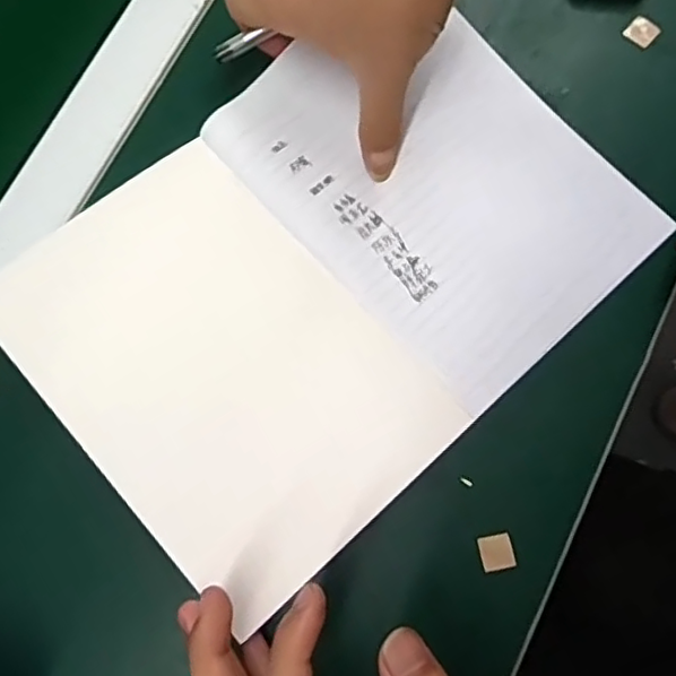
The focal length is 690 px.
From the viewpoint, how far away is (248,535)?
327 mm

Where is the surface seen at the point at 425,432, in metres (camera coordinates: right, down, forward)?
(0.043, 0.046, 0.343)

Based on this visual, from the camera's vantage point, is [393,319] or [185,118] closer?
[393,319]

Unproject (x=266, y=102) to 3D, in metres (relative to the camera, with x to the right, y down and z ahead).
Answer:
(-0.038, -0.126, 0.368)

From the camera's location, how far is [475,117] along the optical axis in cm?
37.5

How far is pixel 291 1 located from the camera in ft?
1.006

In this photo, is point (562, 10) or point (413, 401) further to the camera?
point (562, 10)

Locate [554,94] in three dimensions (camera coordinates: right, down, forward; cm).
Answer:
(11.9, -13.4, 37.8)

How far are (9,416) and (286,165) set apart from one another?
0.193m

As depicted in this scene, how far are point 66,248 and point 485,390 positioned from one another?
233 mm

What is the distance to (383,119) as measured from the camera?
0.342 meters

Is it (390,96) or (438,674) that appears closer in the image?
(438,674)

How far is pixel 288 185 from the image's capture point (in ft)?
1.197

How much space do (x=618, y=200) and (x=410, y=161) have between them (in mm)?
111

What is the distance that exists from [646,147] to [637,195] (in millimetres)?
29

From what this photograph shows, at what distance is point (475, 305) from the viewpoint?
13.99 inches

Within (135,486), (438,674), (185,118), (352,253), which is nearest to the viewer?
(438,674)

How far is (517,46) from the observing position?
38.4 centimetres

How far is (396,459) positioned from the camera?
1.121ft

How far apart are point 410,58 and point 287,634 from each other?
0.241 m

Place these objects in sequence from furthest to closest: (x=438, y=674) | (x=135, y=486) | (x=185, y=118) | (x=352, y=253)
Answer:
(x=185, y=118), (x=352, y=253), (x=135, y=486), (x=438, y=674)

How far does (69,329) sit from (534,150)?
26.1 cm

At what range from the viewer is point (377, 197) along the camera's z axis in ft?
1.208
